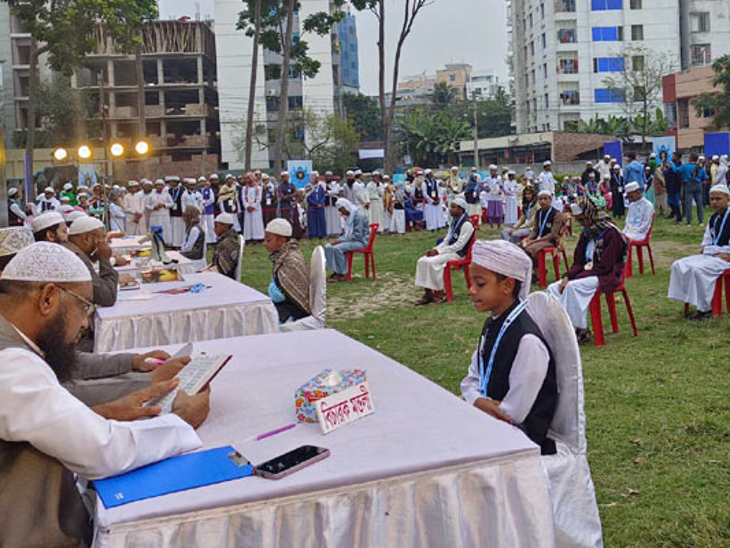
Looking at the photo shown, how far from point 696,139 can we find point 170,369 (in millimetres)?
43739

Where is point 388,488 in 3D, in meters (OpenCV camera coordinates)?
(0.06, 0.57, 2.24)

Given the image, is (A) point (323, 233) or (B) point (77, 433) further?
(A) point (323, 233)

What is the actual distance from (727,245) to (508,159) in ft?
158

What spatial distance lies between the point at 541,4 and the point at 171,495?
188 ft

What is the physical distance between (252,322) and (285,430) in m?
2.92

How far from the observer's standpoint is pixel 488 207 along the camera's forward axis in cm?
2179

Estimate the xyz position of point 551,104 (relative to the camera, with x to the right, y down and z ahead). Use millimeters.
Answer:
(12159, -11040, 54840)

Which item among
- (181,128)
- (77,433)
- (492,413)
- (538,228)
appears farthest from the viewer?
(181,128)

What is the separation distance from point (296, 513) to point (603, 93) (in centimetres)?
5603

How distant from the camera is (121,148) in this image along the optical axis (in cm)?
1163

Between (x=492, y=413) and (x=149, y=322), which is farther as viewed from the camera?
(x=149, y=322)

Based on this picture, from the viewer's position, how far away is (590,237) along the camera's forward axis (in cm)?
751

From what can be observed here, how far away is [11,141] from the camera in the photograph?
48.6m

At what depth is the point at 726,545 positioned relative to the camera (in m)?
3.31

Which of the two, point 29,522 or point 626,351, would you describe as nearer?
point 29,522

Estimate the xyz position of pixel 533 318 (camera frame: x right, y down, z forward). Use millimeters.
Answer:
(642, 169, 3200)

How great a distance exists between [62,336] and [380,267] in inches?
452

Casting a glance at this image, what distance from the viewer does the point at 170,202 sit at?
18.7 meters

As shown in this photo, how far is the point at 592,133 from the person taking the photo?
162 ft

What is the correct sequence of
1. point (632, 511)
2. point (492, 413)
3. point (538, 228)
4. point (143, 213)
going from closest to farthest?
point (492, 413) → point (632, 511) → point (538, 228) → point (143, 213)

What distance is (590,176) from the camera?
74.8 ft

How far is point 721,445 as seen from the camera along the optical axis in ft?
14.5
